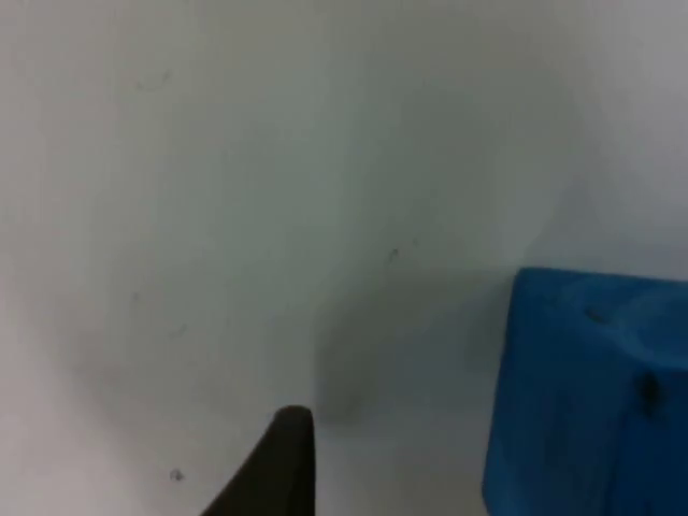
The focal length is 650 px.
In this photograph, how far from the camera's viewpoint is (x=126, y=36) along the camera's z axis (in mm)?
113

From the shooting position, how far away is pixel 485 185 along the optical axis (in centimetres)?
11.9

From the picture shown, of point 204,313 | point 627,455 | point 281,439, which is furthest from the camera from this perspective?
point 204,313

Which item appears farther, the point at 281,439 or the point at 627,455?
the point at 281,439

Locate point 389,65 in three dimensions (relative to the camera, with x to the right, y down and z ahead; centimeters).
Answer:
(0.8, -3.7, 11.5)

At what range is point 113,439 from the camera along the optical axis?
0.13m

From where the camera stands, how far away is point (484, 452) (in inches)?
5.12

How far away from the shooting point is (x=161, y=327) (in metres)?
0.12

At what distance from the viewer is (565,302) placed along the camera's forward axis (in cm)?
10.2

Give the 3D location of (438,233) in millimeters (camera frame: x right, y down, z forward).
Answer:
(18, -8, 121)

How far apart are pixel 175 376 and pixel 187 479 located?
2.2 centimetres

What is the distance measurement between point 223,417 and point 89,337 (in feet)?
0.10

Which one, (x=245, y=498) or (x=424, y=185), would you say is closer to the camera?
(x=245, y=498)

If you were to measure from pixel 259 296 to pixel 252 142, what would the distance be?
28mm

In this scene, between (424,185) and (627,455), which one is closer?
(627,455)

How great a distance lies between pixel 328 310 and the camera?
0.12 metres

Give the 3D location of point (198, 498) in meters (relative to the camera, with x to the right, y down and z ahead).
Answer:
(-0.029, 0.044, 0.131)

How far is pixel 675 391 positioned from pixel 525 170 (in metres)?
0.06

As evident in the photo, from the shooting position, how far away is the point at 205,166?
0.12 m

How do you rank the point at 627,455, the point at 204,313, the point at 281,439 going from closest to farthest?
the point at 627,455 → the point at 281,439 → the point at 204,313

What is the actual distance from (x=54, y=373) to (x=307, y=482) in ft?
0.18

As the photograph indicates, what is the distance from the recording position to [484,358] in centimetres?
12.6
